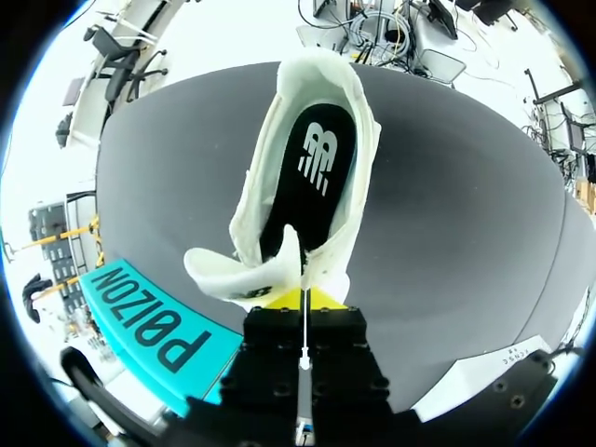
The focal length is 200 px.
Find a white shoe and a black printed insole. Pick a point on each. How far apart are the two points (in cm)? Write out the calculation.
White shoe: at (309, 174), depth ≈ 16.2 cm
Black printed insole: at (321, 142), depth ≈ 15.2 cm
Gap in the image plane ≈ 2.8 cm
Depth gap = 16.2 - 15.2 = 1.0 cm
Total distance = √(gap in the image plane² + depth gap²) = √(2.8² + 1.0²) = 3.0 cm
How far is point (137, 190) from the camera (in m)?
0.285
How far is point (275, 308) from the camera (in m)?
0.085
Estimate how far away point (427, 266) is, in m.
0.191
